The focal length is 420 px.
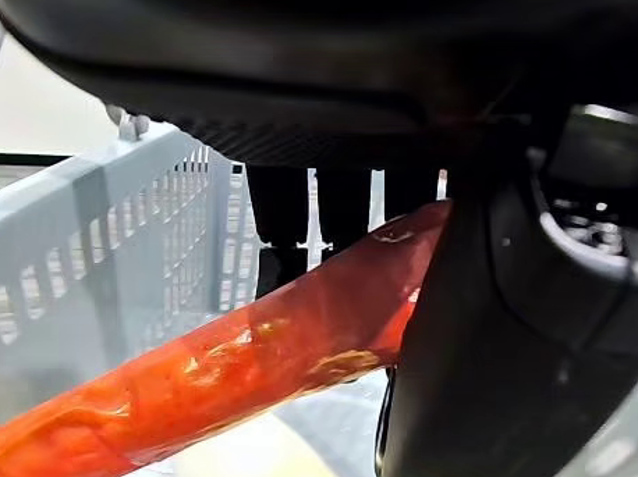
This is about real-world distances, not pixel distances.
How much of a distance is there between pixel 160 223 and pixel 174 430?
20.8 cm

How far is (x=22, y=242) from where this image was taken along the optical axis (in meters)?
0.18

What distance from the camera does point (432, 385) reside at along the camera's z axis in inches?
2.63

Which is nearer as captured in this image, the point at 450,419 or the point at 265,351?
the point at 450,419

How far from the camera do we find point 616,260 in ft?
0.15

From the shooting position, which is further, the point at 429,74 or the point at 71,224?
the point at 71,224

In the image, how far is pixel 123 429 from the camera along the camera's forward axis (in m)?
0.10

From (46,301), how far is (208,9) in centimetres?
19.1

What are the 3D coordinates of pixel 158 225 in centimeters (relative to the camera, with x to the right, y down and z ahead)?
(-10.0, -0.7, 28.6)

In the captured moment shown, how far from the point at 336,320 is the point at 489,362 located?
0.04 m

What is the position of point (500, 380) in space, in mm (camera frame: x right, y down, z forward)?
(27, 21, 57)

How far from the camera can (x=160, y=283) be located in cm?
30.4

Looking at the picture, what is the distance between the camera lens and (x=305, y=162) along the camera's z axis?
0.267 feet

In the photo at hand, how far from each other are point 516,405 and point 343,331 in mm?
38

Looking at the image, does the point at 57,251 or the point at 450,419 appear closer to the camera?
the point at 450,419

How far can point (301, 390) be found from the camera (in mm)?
92

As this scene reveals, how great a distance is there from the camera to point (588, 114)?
4.8 cm
